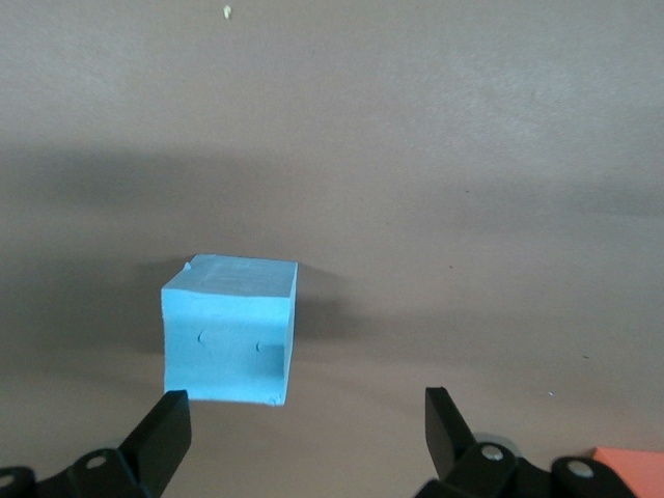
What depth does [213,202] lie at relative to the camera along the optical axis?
232 millimetres

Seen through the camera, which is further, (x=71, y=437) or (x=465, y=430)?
(x=71, y=437)

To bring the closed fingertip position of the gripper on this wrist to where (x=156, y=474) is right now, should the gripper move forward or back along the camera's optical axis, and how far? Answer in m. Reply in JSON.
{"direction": "back", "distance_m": 0.043}

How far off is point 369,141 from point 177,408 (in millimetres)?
163

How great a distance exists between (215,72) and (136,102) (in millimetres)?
46

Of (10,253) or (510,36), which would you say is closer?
(510,36)

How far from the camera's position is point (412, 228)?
24.0 cm

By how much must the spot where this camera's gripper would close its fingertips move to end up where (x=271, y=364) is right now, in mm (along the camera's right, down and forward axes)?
(-18, -8, 18)

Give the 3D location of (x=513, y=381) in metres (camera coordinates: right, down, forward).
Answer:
(0.122, 0.089, 0.272)

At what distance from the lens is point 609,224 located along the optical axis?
0.244 meters

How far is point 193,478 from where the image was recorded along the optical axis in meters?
0.284

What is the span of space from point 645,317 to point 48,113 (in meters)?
0.382

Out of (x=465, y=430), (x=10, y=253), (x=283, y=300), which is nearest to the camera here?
(x=465, y=430)

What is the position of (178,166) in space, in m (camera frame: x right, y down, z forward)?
(-0.088, -0.047, 0.226)

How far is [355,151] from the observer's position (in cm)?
22.7

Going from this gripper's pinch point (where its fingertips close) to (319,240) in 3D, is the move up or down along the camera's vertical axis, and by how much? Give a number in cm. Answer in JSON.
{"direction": "up", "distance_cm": 6.6}

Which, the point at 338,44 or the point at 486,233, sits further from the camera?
the point at 486,233

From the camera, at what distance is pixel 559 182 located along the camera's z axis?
0.235m

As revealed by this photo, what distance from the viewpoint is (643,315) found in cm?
26.1

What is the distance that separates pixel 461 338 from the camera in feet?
0.859

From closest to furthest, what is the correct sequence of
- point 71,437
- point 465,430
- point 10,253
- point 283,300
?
1. point 465,430
2. point 283,300
3. point 10,253
4. point 71,437

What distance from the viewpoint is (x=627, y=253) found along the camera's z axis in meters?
0.249

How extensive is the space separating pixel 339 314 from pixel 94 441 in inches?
7.55

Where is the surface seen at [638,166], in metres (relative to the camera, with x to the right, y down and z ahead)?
(0.179, -0.050, 0.234)

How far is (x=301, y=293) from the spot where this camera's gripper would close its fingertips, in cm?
9.2

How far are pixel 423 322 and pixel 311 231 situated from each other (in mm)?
93

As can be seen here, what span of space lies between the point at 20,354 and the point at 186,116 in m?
0.187
